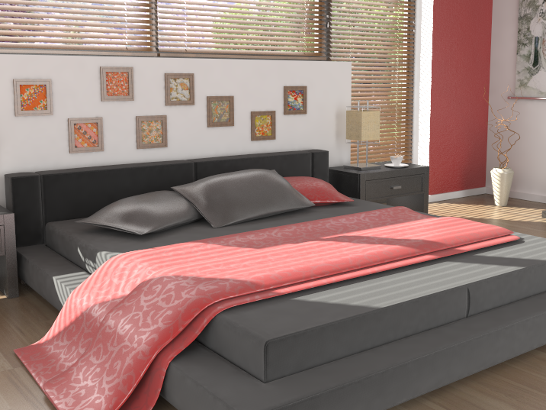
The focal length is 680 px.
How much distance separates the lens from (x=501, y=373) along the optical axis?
2490mm

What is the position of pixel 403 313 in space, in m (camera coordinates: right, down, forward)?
(0.45, 0.37, 2.34)

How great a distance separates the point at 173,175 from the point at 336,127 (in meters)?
1.48

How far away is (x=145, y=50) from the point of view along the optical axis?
436cm

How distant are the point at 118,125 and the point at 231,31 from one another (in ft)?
3.85

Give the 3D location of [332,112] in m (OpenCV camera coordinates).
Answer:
(0.44, -0.69, 4.99)

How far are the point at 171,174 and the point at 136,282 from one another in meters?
1.54

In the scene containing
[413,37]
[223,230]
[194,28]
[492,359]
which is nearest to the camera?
[492,359]

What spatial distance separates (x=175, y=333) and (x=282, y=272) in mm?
490

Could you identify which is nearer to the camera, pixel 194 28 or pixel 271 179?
pixel 271 179

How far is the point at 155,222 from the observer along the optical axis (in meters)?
3.36

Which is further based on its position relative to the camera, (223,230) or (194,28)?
(194,28)

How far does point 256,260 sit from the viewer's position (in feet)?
8.86

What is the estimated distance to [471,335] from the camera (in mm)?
2362

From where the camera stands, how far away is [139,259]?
282 centimetres

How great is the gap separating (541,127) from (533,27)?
859 millimetres

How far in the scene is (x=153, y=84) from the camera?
414 centimetres

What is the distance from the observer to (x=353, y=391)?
79.9 inches

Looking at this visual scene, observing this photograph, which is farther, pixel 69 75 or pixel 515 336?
pixel 69 75

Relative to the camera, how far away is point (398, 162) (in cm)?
499

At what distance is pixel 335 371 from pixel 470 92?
4504mm

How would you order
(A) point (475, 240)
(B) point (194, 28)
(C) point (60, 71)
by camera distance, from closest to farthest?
(A) point (475, 240) < (C) point (60, 71) < (B) point (194, 28)

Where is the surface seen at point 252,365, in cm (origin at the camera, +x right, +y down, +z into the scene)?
(-6, 48, 208)
